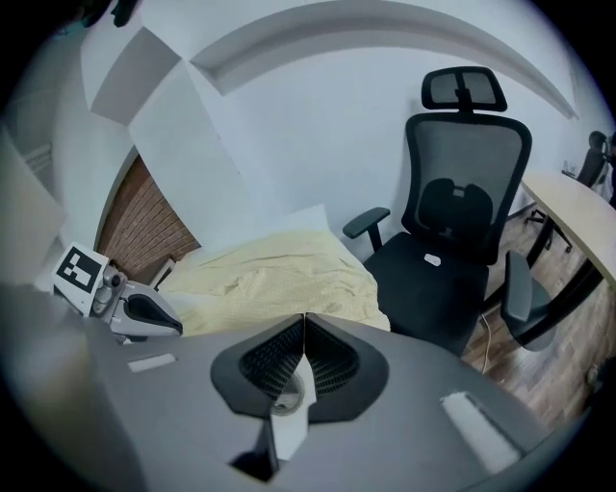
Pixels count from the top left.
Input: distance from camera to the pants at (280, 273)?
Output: 286 mm
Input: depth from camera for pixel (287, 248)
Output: 355 mm
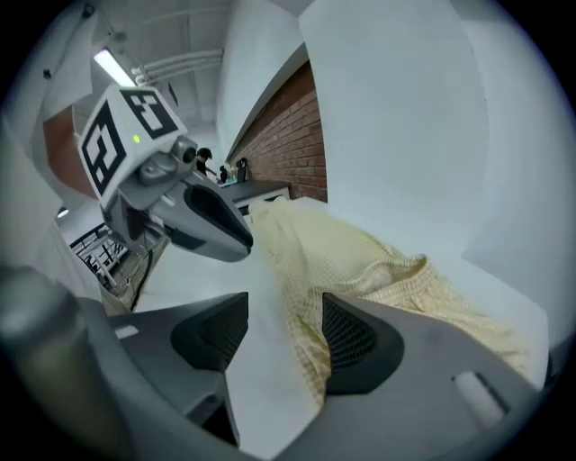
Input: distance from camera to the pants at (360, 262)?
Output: 218 mm
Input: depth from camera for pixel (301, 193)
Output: 1036 mm
